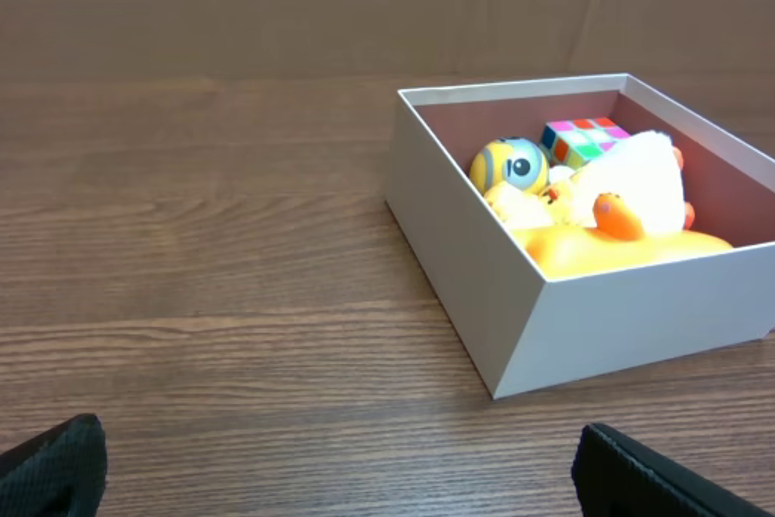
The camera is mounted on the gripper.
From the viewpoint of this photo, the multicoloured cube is 14 inches away.
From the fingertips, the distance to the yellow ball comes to 12 inches.
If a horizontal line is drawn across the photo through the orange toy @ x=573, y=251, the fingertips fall below it.
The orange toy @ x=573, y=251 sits 8 inches from the gripper's fingertips.
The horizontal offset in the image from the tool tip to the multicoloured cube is 7 inches to the right.
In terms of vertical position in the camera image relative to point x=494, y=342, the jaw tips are further down.
